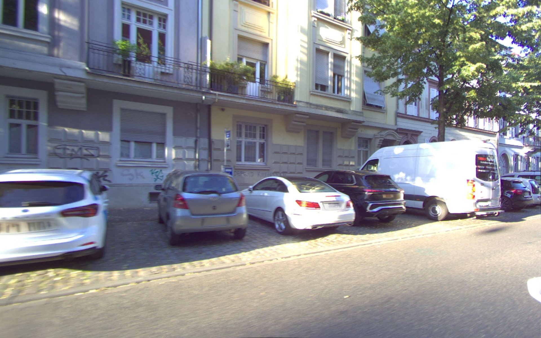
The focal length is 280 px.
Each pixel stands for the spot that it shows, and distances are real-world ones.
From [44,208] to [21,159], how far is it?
7.06 meters

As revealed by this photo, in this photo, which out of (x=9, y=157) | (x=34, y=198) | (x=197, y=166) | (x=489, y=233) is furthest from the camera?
(x=197, y=166)

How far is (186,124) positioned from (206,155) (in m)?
1.47

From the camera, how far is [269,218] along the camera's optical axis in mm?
7323

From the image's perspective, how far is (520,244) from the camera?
6180 mm

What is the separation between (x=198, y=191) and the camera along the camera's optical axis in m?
5.62

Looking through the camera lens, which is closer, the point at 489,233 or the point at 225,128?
the point at 489,233

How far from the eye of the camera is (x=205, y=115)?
11844 mm

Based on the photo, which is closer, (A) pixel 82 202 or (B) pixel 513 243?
(A) pixel 82 202

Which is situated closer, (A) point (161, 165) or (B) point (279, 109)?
(A) point (161, 165)

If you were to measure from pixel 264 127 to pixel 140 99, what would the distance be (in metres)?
5.55

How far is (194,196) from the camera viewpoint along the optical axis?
5589 mm

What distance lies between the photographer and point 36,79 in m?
9.06

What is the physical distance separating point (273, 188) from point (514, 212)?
35.2 ft

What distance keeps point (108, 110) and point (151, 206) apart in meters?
3.71

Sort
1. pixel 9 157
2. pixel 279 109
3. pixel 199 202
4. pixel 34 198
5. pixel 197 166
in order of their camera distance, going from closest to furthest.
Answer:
pixel 34 198
pixel 199 202
pixel 9 157
pixel 197 166
pixel 279 109

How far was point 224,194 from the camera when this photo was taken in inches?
229

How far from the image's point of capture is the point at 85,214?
421 cm

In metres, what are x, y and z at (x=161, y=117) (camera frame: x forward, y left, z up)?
(11.12, 4.48, 2.08)

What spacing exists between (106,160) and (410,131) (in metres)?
17.8

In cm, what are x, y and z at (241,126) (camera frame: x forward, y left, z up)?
(1290, 143, 199)

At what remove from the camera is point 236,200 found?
5822 millimetres

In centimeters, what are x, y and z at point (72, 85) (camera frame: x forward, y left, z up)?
(903, 651, 267)
